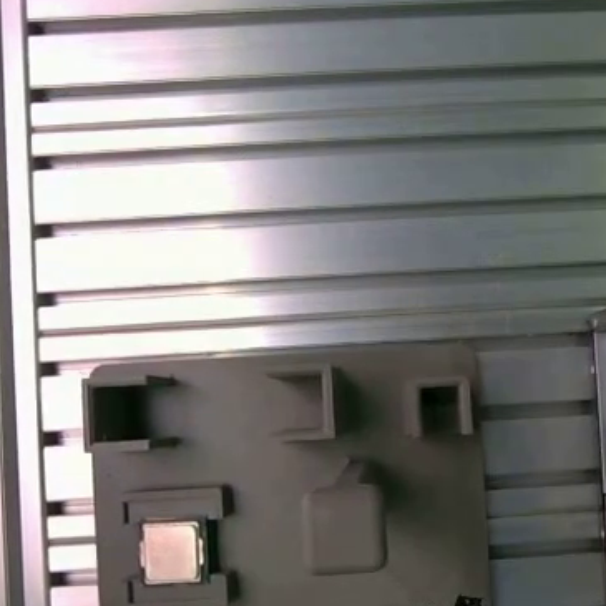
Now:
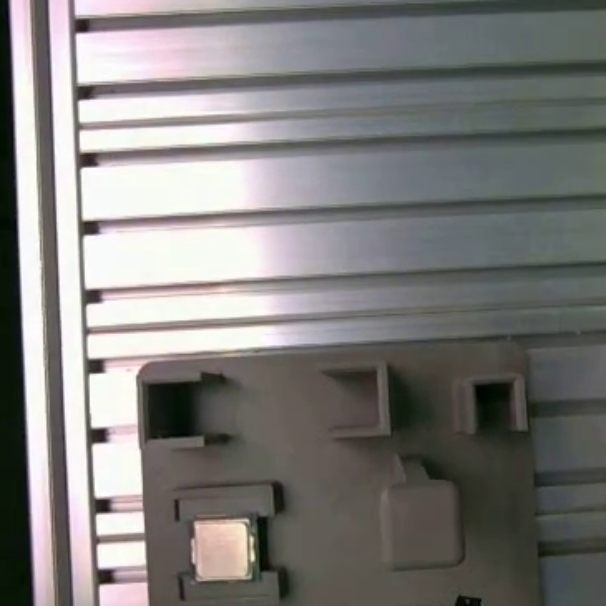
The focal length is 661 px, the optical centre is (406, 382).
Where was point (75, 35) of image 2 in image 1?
[28, 38]
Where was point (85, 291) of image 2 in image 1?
[37, 294]
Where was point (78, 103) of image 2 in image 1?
[31, 106]
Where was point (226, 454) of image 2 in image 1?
[176, 456]
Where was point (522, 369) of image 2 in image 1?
[470, 372]
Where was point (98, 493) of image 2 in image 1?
[50, 496]
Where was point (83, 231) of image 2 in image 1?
[36, 234]
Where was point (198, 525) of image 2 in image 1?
[147, 528]
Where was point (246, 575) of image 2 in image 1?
[195, 578]
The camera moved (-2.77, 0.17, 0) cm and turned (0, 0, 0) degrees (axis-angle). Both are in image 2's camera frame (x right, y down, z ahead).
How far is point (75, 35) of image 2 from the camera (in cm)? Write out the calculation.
Same point in image 1: (28, 38)
Lens distortion: too large to triangulate
Estimated depth ~ 38.2 cm
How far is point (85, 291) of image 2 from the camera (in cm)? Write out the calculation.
Same point in image 1: (37, 294)
Lens distortion: small
With the camera's turn undone = (37, 294) rotated by (0, 0, 0) degrees = (37, 294)
Shift in x = 37 - 85 = -48 px
Pixels from centre = 37 - 406 = -369 px
Depth = (focal length * move right - pixels from centre * move ahead) / shift = (661 * (-2.77) - (-369) * 0) / (-48) = (-1830.97 - 0) / (-48) = -1830.97 / (-48) = 38.1 cm
